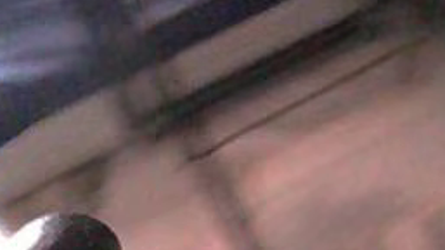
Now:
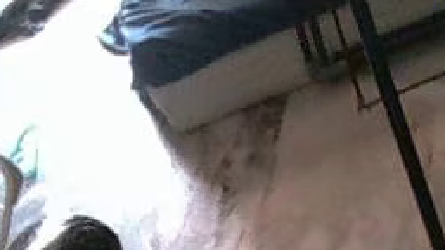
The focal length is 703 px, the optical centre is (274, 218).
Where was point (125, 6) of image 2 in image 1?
out of view
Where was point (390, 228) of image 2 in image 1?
out of view
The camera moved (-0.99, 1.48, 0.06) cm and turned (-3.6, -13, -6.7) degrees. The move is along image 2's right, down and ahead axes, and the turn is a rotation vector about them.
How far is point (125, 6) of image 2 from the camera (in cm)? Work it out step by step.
Match in image 1: out of view, so can't triangulate
Depth: about 143.1 cm
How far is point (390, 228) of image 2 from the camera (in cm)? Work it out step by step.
Match in image 1: out of view, so can't triangulate
Depth: about 105.0 cm
